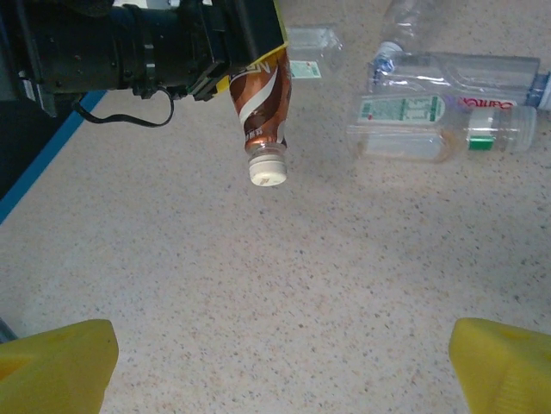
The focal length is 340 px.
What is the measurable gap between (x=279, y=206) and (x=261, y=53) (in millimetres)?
176

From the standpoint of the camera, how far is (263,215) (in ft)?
1.281

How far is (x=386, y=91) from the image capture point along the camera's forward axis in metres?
0.357

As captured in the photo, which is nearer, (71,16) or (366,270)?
(71,16)

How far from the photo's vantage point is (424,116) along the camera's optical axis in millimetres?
308

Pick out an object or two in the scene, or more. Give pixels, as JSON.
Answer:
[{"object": "brown-labelled clear plastic bottle", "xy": [263, 103]}]

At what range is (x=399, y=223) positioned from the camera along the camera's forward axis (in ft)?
1.081

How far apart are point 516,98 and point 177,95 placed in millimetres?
310

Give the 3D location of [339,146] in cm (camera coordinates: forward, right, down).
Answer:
(39.8, 7.4, -7.6)

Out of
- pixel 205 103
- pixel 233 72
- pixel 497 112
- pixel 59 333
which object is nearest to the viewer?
pixel 59 333

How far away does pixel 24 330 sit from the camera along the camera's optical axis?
0.439m

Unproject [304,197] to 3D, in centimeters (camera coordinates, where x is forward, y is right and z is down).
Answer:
(38.2, 3.1, -1.4)

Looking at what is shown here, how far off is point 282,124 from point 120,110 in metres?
0.433

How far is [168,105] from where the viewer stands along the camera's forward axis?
55.8 cm

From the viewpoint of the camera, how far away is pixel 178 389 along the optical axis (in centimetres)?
33.0

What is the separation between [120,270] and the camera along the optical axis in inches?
16.86

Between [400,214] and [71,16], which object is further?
[400,214]

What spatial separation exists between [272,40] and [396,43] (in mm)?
209
